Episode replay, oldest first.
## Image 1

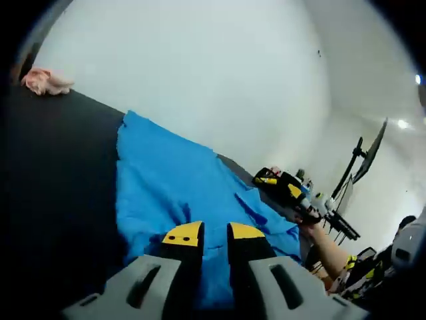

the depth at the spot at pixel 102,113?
~12.4 inches
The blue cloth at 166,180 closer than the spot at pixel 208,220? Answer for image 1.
no
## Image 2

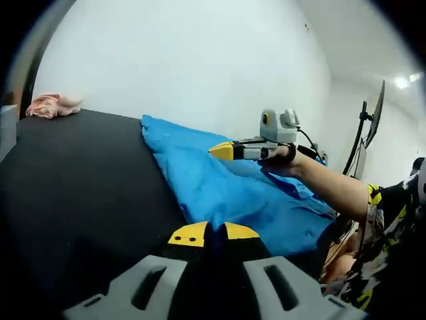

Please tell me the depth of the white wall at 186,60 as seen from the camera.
~20.1 inches
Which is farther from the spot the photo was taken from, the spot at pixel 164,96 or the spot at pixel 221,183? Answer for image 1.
the spot at pixel 164,96
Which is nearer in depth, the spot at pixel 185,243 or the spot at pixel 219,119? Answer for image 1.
the spot at pixel 185,243
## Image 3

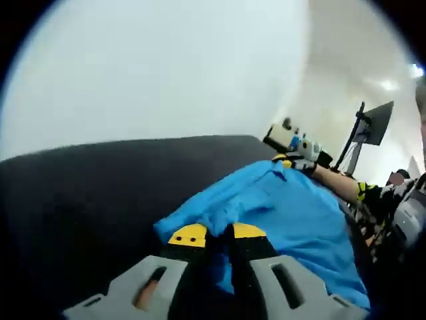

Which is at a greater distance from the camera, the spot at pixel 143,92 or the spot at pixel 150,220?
the spot at pixel 143,92
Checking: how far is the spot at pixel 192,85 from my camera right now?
~11.0 inches
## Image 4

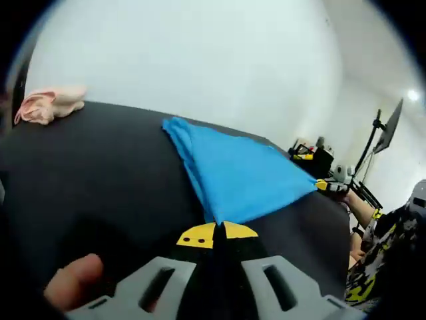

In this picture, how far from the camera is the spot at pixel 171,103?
~18.9 inches
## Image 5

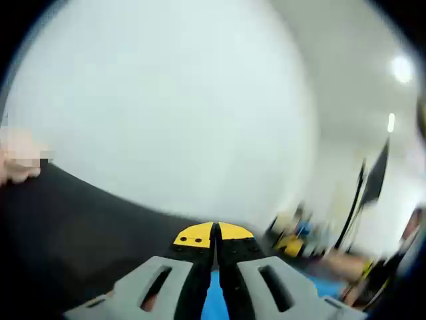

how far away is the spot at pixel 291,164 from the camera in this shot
~37.4 inches
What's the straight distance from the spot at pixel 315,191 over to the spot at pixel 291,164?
~54.8 inches
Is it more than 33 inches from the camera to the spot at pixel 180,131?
no
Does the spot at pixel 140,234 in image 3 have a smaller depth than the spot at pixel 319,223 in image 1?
yes
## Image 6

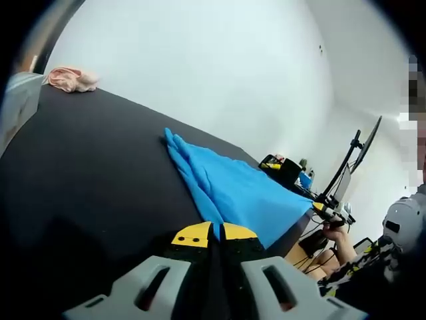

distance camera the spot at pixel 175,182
~7.9 inches
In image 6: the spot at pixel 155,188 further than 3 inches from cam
yes
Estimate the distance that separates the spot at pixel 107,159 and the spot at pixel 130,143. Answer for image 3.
~2.6 inches
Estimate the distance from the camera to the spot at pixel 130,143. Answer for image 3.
~8.2 inches
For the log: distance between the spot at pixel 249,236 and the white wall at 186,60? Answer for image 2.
~26.7 inches
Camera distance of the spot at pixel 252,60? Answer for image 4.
~20.7 inches
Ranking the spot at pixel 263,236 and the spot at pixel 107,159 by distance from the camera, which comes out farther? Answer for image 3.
the spot at pixel 107,159
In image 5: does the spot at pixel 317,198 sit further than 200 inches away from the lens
no
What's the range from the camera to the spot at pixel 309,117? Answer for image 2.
~56.3 inches
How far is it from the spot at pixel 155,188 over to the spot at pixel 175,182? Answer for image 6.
~1.7 inches
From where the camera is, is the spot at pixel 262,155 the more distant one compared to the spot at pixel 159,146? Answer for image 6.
yes
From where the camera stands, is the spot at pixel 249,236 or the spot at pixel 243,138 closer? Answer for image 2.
the spot at pixel 249,236
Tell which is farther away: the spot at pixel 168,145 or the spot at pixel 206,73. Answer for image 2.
the spot at pixel 206,73
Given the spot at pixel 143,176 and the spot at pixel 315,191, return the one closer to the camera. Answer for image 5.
the spot at pixel 143,176
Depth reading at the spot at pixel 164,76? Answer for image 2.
~19.7 inches
